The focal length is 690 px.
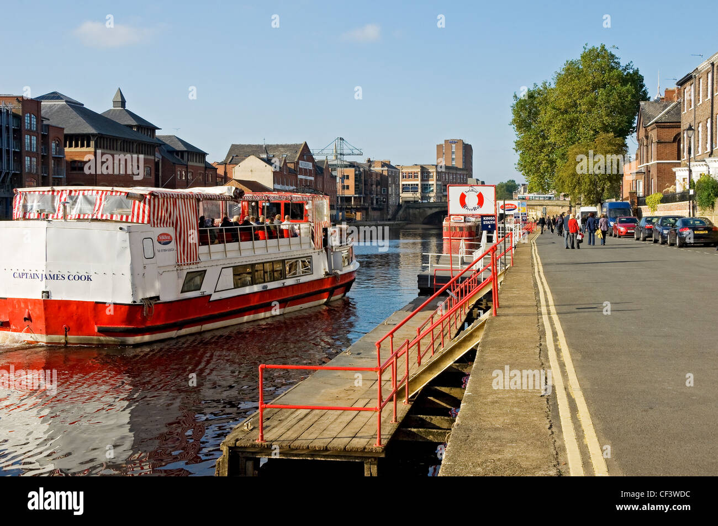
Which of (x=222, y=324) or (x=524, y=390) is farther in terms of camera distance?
(x=222, y=324)

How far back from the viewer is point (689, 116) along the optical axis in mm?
59719

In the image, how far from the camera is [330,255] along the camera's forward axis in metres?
32.7

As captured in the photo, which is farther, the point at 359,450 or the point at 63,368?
the point at 63,368

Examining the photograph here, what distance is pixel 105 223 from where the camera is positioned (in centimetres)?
2031

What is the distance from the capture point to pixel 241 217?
2819cm

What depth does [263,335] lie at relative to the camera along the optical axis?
23.6 meters

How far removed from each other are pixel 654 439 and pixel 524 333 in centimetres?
563

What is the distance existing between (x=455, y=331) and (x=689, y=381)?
684 cm

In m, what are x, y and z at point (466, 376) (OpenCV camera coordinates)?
(2.43, 2.56, 15.66)

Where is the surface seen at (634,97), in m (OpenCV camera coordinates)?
(30.93, -18.55, 77.75)

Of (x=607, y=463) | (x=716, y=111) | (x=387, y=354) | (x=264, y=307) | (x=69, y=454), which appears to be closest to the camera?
(x=607, y=463)

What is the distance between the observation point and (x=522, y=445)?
6703 mm

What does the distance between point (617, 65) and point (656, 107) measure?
6662 mm

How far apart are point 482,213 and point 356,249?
4377 centimetres

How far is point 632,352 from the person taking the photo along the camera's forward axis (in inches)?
431

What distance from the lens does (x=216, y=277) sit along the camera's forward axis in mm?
24062

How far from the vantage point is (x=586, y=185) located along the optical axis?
7069 centimetres

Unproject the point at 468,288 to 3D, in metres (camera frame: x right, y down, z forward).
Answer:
(3.43, 0.79, 21.64)

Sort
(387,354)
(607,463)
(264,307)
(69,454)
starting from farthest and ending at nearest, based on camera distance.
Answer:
(264,307) > (387,354) > (69,454) > (607,463)

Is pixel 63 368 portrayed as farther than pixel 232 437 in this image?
Yes

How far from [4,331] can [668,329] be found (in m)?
18.5

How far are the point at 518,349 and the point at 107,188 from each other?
15.9m
